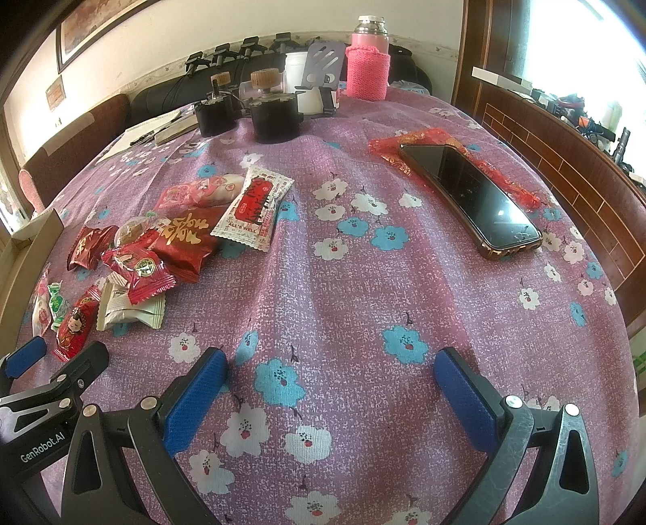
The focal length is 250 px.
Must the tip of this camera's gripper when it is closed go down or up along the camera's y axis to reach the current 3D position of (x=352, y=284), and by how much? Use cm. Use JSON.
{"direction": "up", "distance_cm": 3.3}

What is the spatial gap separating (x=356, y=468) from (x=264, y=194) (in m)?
0.171

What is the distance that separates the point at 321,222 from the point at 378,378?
0.108 m

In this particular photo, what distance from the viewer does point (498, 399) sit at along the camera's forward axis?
0.207 feet

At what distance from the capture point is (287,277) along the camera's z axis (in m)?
0.130

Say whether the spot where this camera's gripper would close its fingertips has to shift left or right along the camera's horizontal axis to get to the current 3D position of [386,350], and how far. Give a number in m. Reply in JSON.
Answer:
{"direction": "right", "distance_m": 0.027}

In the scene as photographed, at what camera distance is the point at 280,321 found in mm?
114

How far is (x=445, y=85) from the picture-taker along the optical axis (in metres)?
1.067

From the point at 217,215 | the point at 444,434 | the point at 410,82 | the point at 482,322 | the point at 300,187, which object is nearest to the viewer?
the point at 444,434

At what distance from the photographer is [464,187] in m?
0.184

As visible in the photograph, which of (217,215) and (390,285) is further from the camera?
(217,215)

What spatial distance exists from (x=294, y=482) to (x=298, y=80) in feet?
1.342

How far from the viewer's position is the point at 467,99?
959 millimetres

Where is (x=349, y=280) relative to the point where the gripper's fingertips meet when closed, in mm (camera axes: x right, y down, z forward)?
(10, -35, 10)

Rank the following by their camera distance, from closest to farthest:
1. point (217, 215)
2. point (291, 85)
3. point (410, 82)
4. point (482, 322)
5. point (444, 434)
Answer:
point (444, 434), point (482, 322), point (217, 215), point (291, 85), point (410, 82)

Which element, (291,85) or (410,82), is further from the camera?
(410,82)

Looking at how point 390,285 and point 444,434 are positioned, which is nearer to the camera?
point 444,434

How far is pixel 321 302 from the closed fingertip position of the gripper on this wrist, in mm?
24

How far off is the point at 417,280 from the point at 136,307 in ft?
0.547

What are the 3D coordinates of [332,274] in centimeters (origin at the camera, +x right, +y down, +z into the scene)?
(0.2, -0.2, 14.2)

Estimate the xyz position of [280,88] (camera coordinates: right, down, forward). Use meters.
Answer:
(-0.060, -0.233, 0.236)

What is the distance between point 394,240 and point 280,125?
0.197 metres

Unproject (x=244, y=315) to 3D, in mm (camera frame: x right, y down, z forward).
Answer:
(-46, 20, 127)

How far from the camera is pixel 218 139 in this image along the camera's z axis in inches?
10.53

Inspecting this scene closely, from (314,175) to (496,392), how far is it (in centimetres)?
20.2

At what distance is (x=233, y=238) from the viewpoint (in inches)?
5.76

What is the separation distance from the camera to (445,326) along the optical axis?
0.120 m
